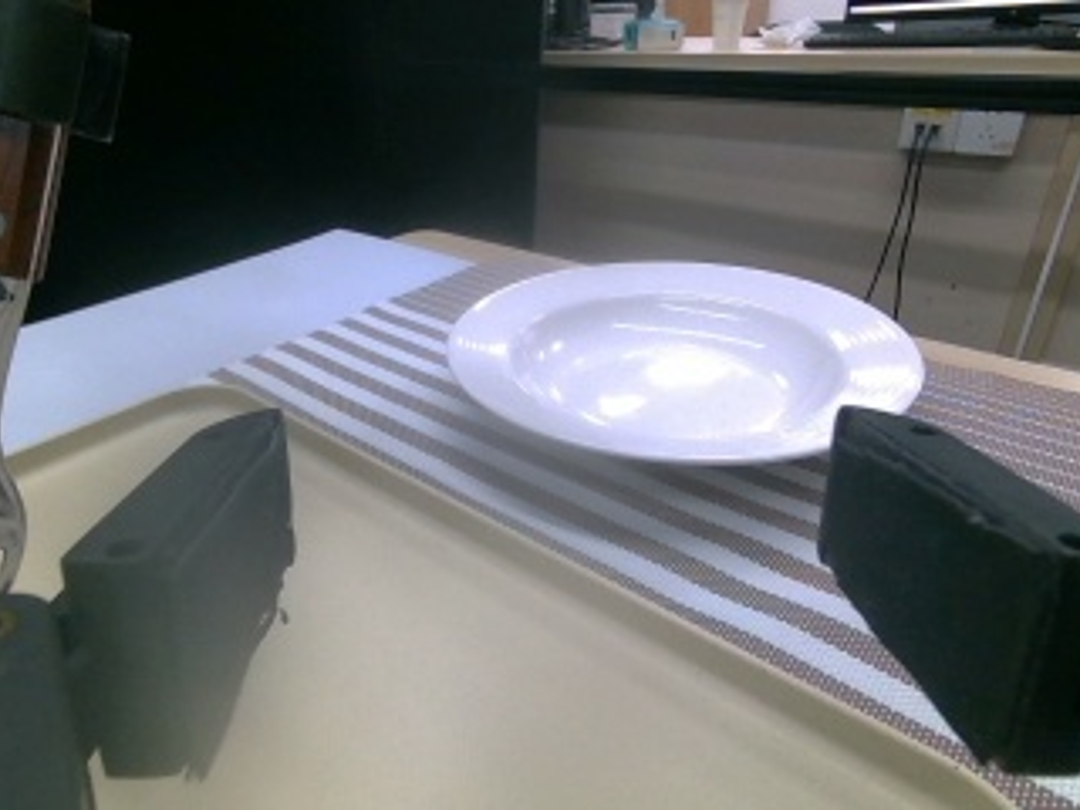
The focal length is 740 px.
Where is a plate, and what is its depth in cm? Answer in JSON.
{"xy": [659, 362], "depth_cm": 38.3}
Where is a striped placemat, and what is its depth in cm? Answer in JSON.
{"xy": [693, 531], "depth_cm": 27.4}
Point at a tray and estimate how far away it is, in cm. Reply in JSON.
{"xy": [474, 683], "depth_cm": 21.5}
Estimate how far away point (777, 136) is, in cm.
138.5
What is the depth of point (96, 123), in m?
0.158
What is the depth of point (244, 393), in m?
0.364
